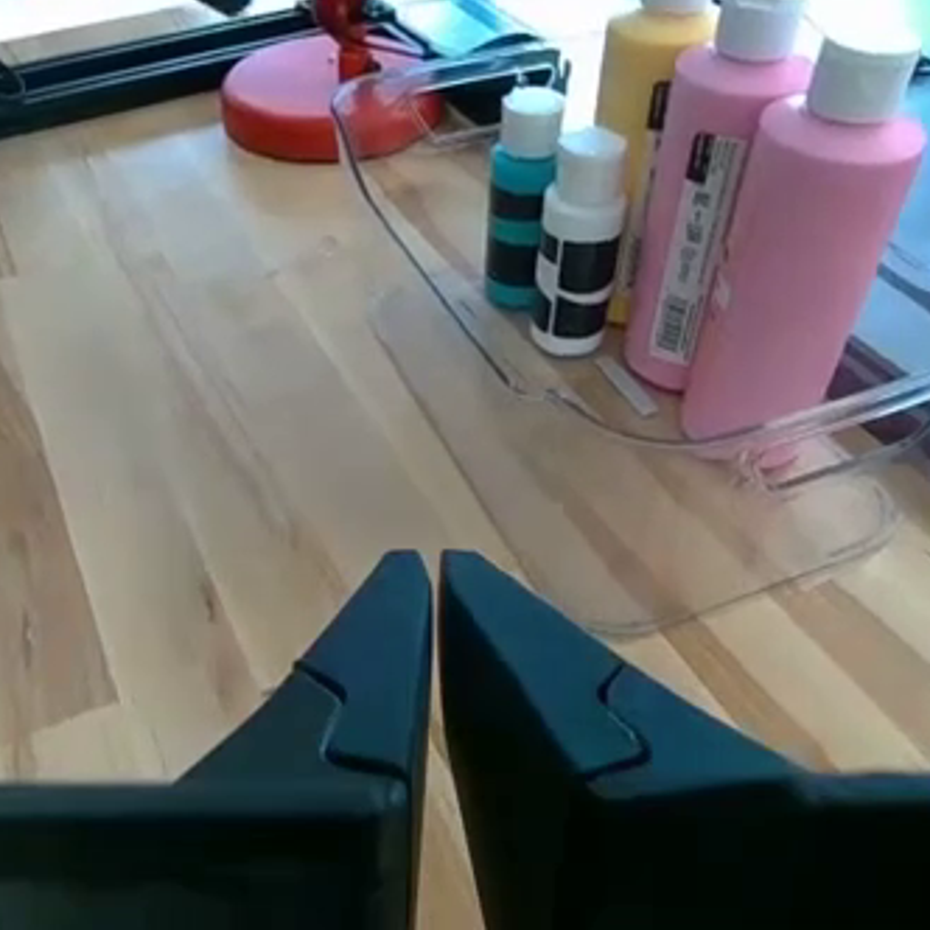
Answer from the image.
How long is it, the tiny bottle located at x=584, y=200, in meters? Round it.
0.10 meters.
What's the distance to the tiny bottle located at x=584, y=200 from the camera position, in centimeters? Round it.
37 centimeters.
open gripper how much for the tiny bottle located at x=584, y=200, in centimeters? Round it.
3 centimeters.
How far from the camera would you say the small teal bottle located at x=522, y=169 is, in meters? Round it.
0.40 meters.
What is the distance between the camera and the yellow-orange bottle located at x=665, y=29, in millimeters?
347 millimeters.
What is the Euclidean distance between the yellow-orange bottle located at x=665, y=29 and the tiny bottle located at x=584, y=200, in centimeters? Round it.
7 centimeters.
